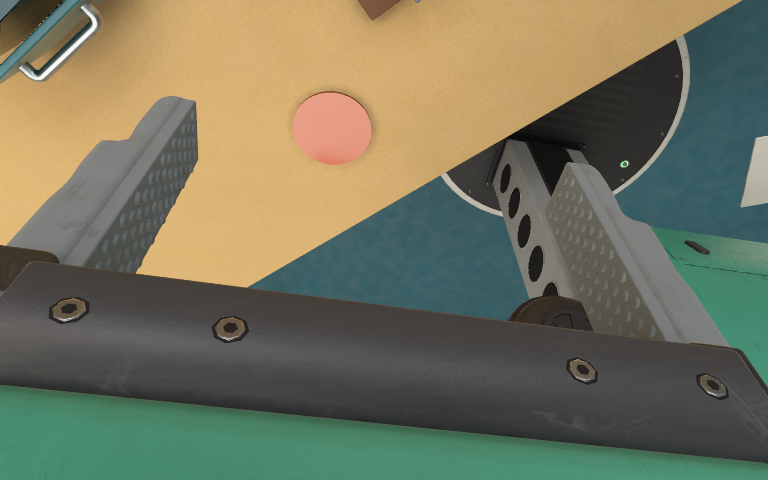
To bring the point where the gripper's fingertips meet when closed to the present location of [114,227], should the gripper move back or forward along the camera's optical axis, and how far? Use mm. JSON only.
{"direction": "back", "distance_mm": 58}

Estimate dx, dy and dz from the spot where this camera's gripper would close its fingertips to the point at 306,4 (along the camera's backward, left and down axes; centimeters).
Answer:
(-42.3, 8.5, -23.6)

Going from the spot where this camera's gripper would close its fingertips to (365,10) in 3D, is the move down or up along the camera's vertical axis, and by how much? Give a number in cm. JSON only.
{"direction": "up", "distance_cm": 22.6}

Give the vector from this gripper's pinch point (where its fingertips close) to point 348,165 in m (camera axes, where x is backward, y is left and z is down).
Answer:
(-0.548, 0.047, -0.075)

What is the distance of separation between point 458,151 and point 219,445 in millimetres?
666

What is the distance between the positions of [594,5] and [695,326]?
0.579 metres

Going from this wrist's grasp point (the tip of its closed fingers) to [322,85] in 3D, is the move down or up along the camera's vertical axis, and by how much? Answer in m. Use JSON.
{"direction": "up", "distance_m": 0.163}

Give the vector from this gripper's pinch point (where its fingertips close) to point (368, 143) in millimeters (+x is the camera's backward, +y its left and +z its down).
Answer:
(-523, 20, -100)

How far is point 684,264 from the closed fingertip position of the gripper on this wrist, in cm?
46.9

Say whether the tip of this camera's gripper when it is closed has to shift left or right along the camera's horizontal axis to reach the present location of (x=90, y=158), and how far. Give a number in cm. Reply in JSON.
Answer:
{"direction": "left", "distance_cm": 6.5}

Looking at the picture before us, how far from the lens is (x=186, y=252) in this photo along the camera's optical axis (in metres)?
0.802

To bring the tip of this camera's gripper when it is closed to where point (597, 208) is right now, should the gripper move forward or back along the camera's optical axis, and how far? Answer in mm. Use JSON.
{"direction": "back", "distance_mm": 20}

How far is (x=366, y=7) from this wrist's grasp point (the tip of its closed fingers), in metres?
0.473

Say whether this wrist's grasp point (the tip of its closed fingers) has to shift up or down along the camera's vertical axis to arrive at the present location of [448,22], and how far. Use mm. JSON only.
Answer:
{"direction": "up", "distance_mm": 221}

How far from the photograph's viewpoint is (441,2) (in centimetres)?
58.5

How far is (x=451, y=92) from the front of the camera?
2.129 feet

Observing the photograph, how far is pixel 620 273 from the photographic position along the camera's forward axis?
0.407 ft

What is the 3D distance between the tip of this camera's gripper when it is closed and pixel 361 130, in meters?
0.525

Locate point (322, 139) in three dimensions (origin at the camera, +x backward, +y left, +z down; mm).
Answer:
(-682, 79, -129)

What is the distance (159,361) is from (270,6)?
1.957 feet
